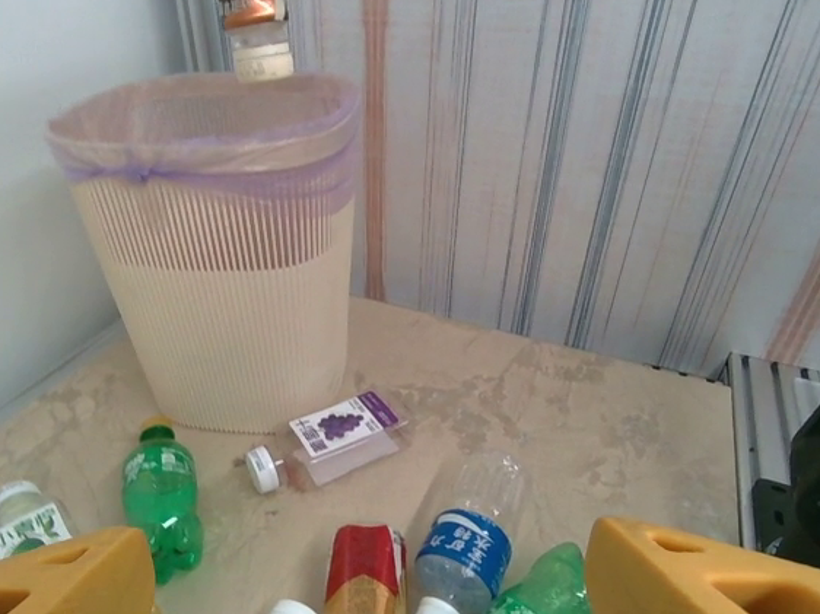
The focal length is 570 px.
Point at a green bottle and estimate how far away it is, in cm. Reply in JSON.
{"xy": [158, 492], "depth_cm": 45.6}
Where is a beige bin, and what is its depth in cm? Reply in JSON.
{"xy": [213, 183], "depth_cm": 41.2}
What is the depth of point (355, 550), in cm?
40.7
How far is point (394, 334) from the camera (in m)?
0.727
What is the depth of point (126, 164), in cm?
40.8
